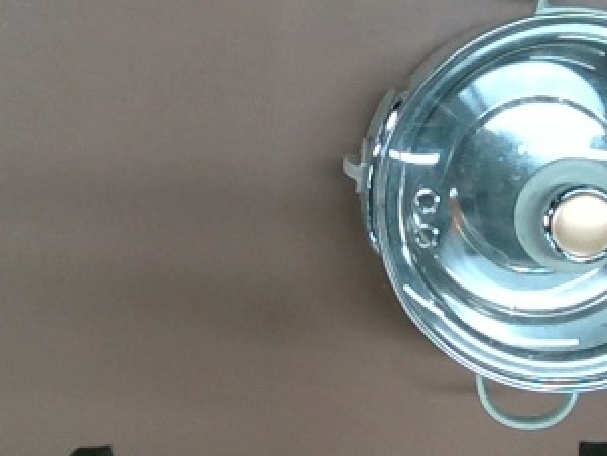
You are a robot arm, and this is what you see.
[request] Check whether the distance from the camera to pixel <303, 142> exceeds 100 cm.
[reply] nope
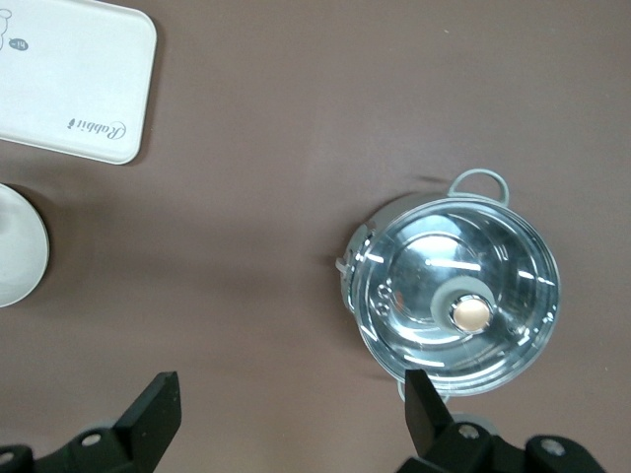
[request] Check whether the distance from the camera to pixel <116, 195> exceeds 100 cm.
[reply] nope
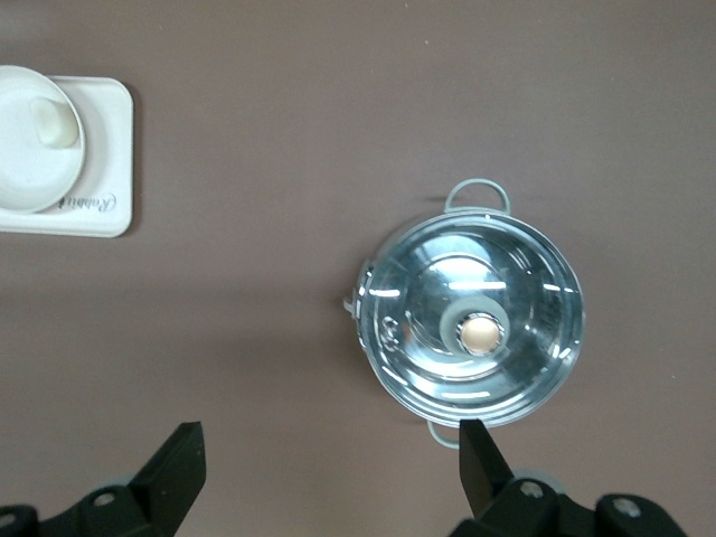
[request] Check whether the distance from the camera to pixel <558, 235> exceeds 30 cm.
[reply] yep
